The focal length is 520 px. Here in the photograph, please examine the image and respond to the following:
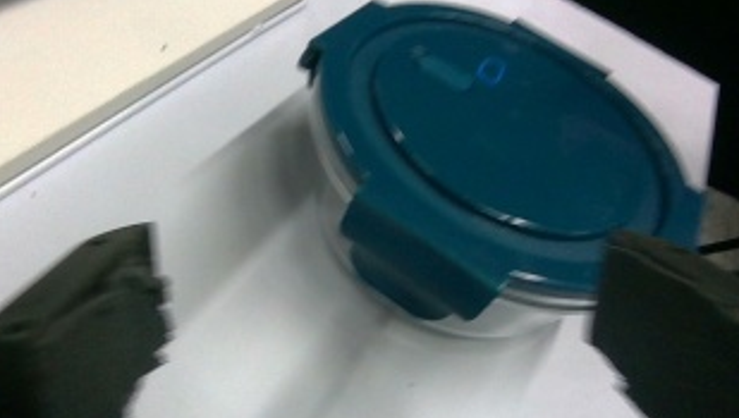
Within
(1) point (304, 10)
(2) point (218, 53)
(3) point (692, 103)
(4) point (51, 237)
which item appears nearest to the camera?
(4) point (51, 237)

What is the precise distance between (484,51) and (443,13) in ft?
0.089

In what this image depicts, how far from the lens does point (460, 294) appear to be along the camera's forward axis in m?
0.155

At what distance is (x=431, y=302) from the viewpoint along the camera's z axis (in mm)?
164

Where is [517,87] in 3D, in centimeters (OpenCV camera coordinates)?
(5.8, -4.8, 21.4)

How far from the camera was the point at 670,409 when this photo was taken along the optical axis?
78 mm

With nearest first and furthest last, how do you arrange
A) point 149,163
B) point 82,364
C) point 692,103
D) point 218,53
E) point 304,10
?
point 82,364 < point 149,163 < point 218,53 < point 304,10 < point 692,103

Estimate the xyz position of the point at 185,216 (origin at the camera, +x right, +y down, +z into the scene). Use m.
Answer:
(-0.076, 0.003, 0.209)

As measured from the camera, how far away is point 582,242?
17.4 centimetres

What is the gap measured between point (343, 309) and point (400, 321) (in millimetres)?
24

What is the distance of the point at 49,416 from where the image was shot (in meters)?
0.060

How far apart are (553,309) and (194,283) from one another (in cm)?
12.7

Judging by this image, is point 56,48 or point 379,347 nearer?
point 379,347

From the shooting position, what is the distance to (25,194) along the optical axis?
19.2 centimetres

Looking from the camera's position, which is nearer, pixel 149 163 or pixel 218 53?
pixel 149 163

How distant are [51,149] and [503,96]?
0.180 meters

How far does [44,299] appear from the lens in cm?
6.7

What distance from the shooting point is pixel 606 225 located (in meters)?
0.180

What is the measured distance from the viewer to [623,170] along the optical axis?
0.201m

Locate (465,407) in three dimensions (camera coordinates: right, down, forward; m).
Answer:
(0.036, 0.075, 0.195)

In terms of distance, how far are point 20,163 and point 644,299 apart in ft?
0.681

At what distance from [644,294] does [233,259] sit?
0.154 m
